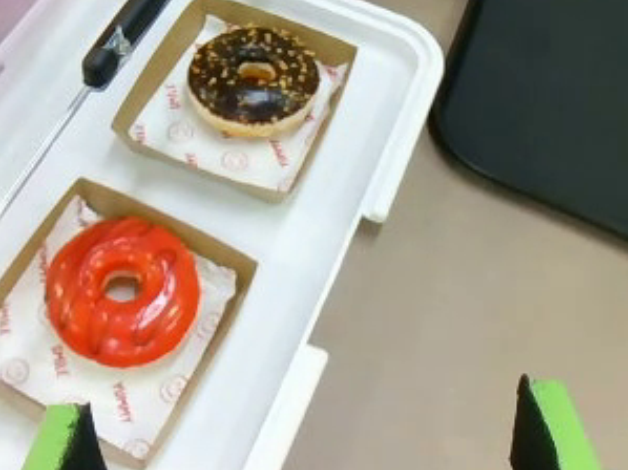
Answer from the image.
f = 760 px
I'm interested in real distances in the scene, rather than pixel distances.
The spot at pixel (112, 382) and the spot at pixel (473, 307) sit about 9.3 in from each other.
The depth of the spot at pixel (515, 133) is 22.5 in.
The distance of the spot at pixel (253, 395) from the spot at pixel (332, 171) is about 6.7 in.
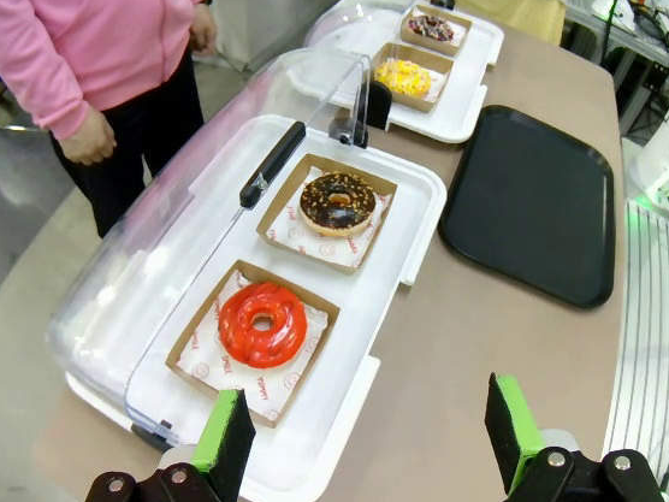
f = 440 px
The spot at pixel (197, 29) and the spot at pixel (428, 255) sit about 26.6 in from each other.
The depth of the spot at pixel (510, 336) is 19.0 in.
The distance of the spot at pixel (312, 105) from the spot at pixel (534, 489) is about 15.6 in.
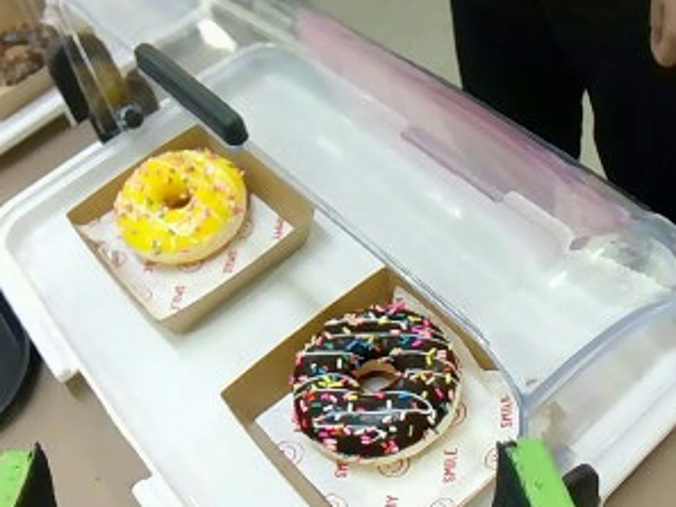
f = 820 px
The spot at pixel (392, 235) and the spot at pixel (119, 76) sit about 12.5 in from each other.
The depth of the spot at pixel (347, 248) is 21.5 in.
The distance of the spot at pixel (347, 248) from the spot at pixel (581, 37) is about 18.5 in.
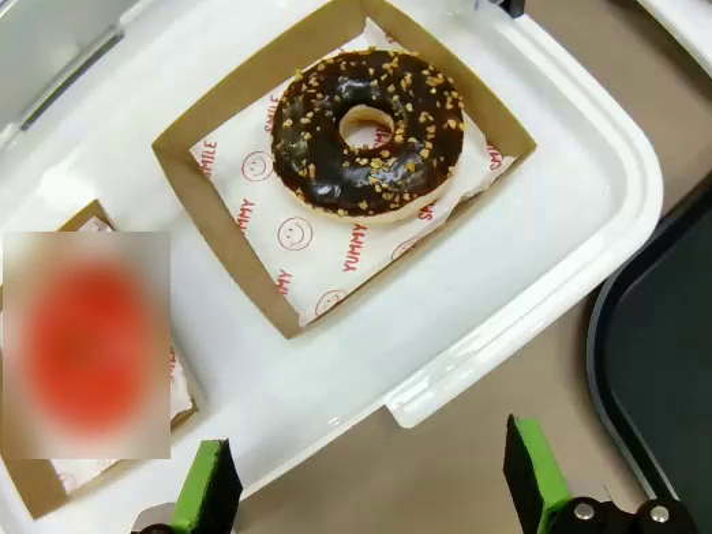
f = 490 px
The spot at pixel (108, 251) and the spot at pixel (430, 506) sit about 8.5 in from each other.
The depth of the spot at pixel (446, 89) is 8.7 in.
The distance of the spot at pixel (57, 294) from the spot at pixel (3, 101) is about 5.9 in.
